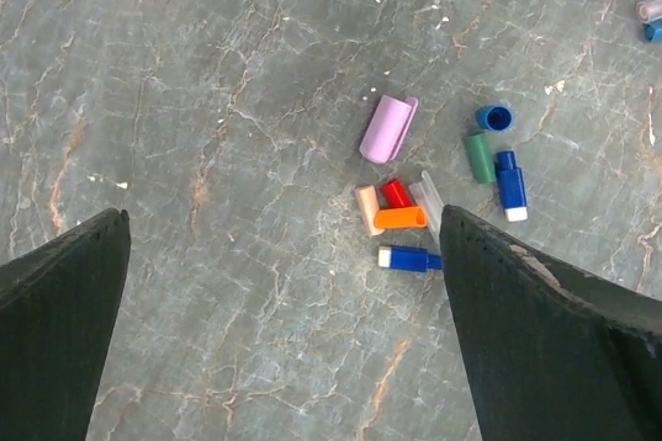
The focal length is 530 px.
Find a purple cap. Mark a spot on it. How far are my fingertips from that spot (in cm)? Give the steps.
Where the fingertips would meet: pixel (282, 217), depth ≈ 14.9 cm
Purple cap: pixel (387, 127), depth ≈ 31.7 cm
Forward = object depth - fingertip depth = 31.7 - 14.9 = 16.8 cm
Right of the fingertips ≈ 6.0 cm
Down from the fingertips ≈ -3.2 cm
Total distance = sqrt(forward^2 + right^2 + down^2) = sqrt(16.8^2 + 6.0^2 + (-3.2)^2) = 18.1 cm
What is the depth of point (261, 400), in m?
0.366
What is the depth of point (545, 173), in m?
0.321
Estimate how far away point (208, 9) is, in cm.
35.4
